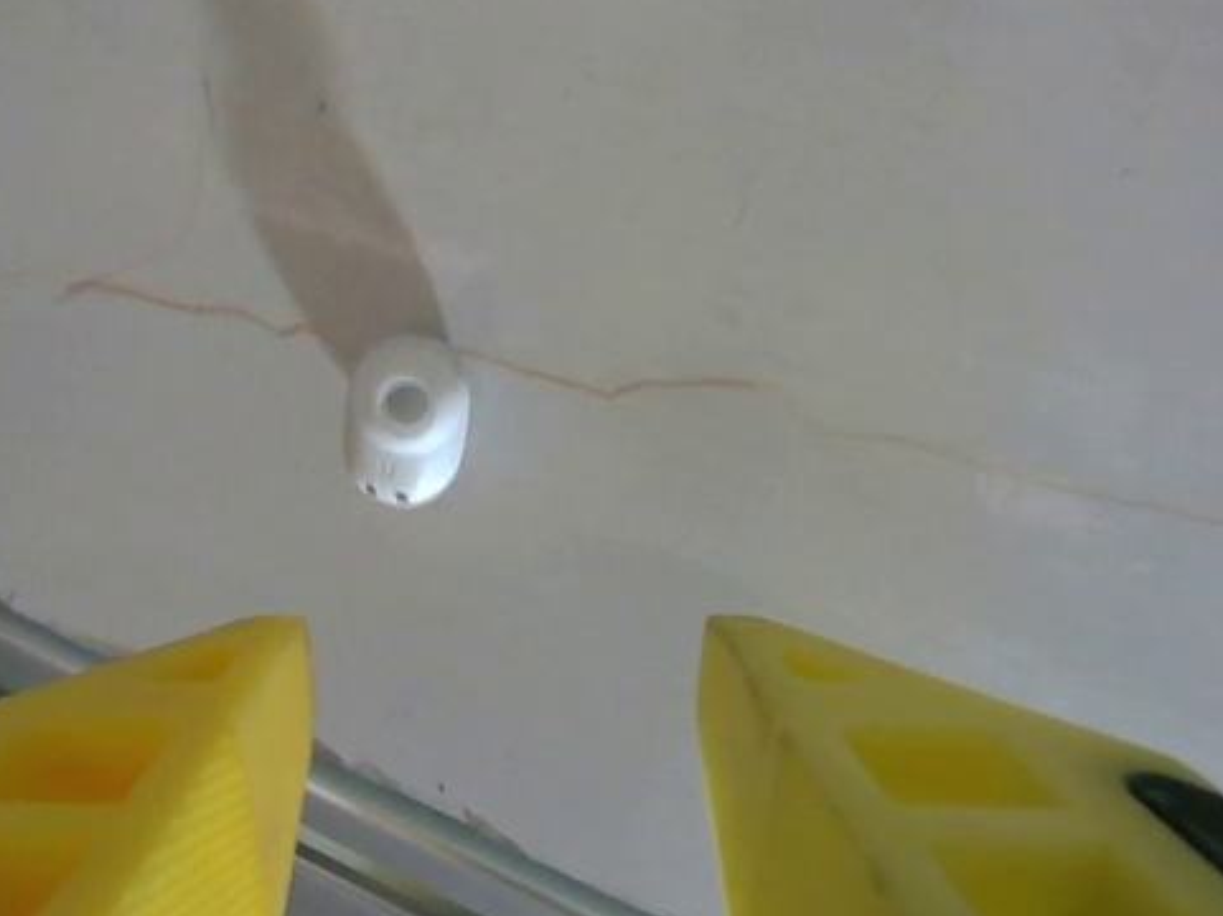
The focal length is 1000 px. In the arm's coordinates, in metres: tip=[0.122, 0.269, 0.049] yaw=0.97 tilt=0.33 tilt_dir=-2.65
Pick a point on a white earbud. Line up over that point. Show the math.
White earbud: at (408, 418)
Spot straight below the gripper: (591, 487)
Error right in the image ≈ -0.021 m
Error up in the image ≈ 0.011 m
Image right, in the arm's axes = (cos(yaw), sin(yaw)) = (cos(0.97), sin(0.97)) = (0.565, 0.825)
Image up, in the arm's axes = (-sin(yaw), cos(yaw)) = (-0.825, 0.565)
Move = error right * image right + error up * image up = -0.021 * (0.565, 0.825) + 0.011 * (-0.825, 0.565) = (-0.021, -0.011) m
Goal = tip + move = (0.122, 0.269) + (-0.021, -0.011) = (0.101, 0.258) m
Length of the move = sqrt((-0.021)^2 + (-0.011)^2) = 0.024 m
Lined up already (within 0.02 m)? 0.024 >= 0.02, so no
